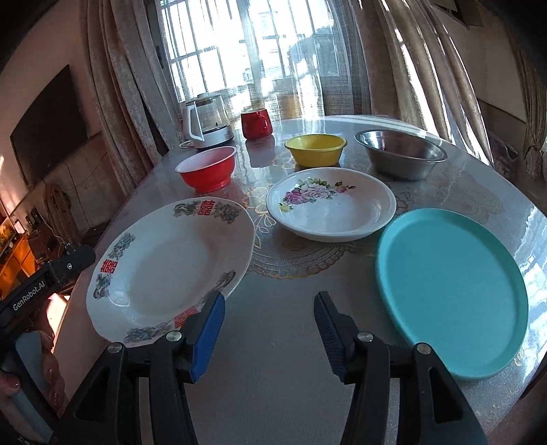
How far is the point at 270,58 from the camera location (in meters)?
0.774

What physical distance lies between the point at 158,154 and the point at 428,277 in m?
1.098

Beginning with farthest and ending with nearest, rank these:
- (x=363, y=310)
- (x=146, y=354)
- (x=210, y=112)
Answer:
(x=210, y=112) > (x=363, y=310) > (x=146, y=354)

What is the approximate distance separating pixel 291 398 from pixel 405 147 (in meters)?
0.421

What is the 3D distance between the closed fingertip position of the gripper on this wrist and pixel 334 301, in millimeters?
62

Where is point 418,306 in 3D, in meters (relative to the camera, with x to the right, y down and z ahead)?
(0.122, 0.055, 0.133)

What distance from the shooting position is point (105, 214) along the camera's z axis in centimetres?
117.8

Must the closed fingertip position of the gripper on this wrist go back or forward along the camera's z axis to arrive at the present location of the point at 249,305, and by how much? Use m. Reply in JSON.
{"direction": "forward", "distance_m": 0.040}

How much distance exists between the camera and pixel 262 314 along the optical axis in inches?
6.35

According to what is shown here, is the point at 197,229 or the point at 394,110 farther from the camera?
the point at 394,110

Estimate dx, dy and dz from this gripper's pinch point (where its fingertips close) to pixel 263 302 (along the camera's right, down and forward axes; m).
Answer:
(-0.006, 0.016, 0.041)

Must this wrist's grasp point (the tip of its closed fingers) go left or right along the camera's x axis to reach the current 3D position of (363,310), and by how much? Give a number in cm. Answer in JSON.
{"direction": "right", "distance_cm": 7.3}

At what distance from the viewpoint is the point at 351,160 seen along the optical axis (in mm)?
365

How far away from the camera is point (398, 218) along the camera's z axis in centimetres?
19.4

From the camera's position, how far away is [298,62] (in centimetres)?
77.9

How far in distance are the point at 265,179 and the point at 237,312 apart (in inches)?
9.53

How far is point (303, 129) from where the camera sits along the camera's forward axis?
58.7 cm

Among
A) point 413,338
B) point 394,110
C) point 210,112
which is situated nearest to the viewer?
point 413,338

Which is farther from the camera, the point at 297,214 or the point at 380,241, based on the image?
the point at 297,214

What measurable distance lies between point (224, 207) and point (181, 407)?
0.207 metres

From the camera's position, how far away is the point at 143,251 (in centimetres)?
22.7

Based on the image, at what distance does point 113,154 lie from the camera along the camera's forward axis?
0.867 meters

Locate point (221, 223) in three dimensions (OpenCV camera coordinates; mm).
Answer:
(-50, -17, 221)

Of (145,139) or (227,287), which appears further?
(145,139)

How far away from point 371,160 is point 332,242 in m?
0.210

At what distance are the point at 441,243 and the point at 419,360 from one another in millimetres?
178

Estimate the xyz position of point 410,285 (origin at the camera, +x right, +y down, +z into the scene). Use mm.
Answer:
(121, 40, 148)
